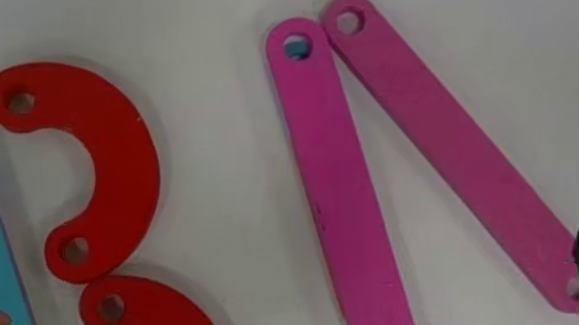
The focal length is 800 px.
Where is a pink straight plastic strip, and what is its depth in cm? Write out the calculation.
Pixel: (345, 207)
Endpoints: (316, 229), (380, 210)
Span in the image = sqrt((380 - 316)^2 + (229 - 210)^2) = 67 px
True span: about 2.1 cm
Distance = focal length * true span / span in the image = 800 * 2.1 / 67 = 25.1 cm
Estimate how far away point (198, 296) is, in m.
0.26
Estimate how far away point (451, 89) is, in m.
0.26
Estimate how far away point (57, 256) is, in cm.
25.1
